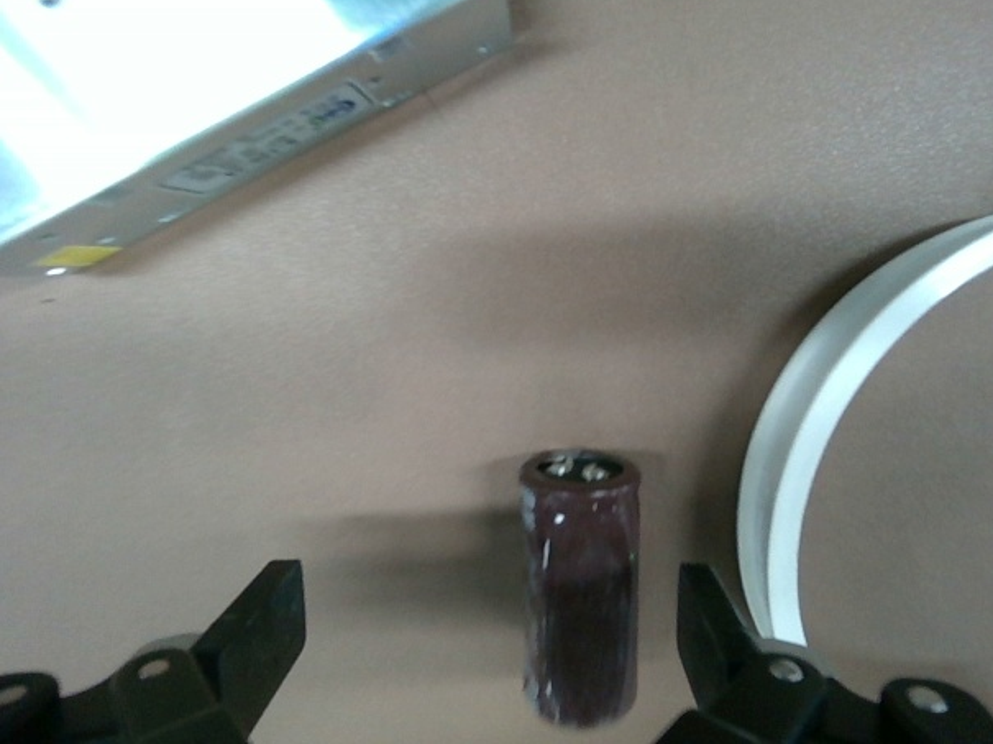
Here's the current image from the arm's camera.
### What is the separation between the fingertips and the capacitor at pixel (580, 588)? (in centimeters) Digits only.
2.8

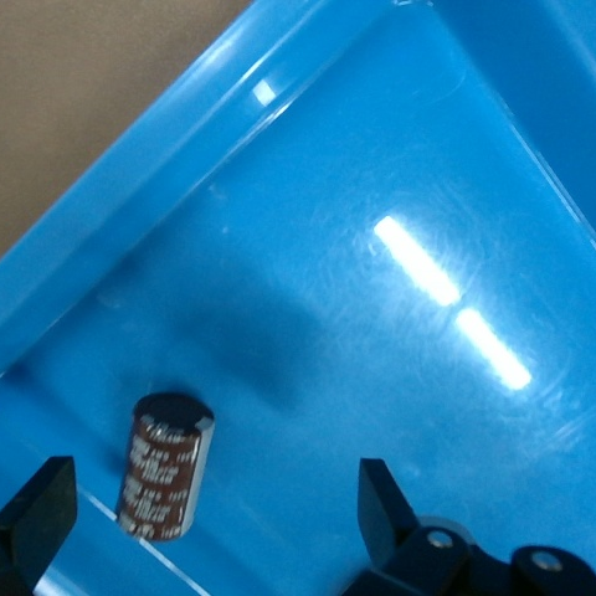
### What is the separation between the fingertips and the brown capacitor at pixel (165, 465)? (in centimeters) Digits only.
1.9

